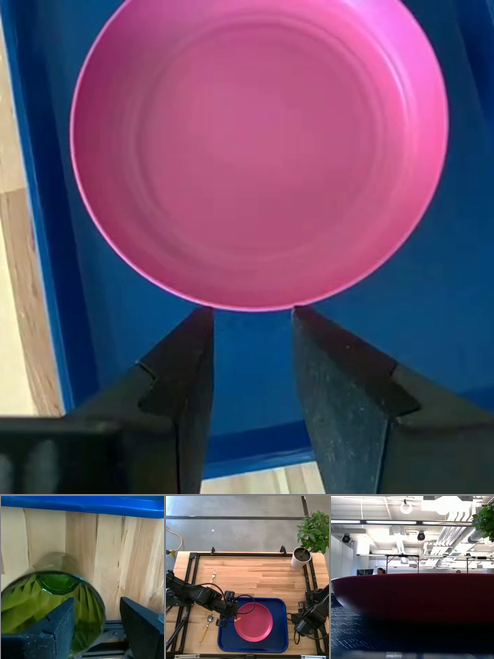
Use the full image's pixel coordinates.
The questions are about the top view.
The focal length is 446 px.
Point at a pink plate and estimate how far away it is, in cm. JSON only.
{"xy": [256, 144], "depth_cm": 33.5}
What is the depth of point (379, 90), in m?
0.326
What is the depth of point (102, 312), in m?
0.337
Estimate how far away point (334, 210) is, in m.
0.324
